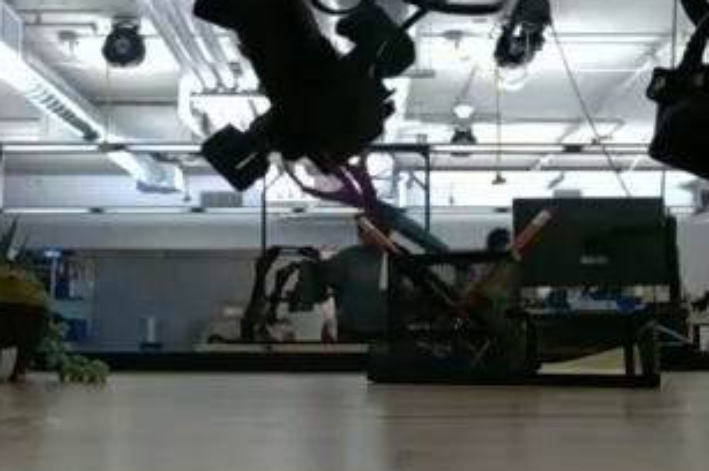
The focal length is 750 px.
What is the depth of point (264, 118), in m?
0.590
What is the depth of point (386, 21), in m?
0.603
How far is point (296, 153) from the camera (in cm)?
59.8
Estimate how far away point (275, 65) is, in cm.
53.7
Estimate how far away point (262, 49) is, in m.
0.525
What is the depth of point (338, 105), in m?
0.543
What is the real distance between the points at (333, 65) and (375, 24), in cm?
7.8
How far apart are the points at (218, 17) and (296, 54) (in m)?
0.068
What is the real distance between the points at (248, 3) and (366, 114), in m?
0.112
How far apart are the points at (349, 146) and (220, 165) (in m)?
0.103
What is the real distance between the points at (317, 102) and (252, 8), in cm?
8.2
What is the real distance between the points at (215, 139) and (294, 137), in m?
0.061
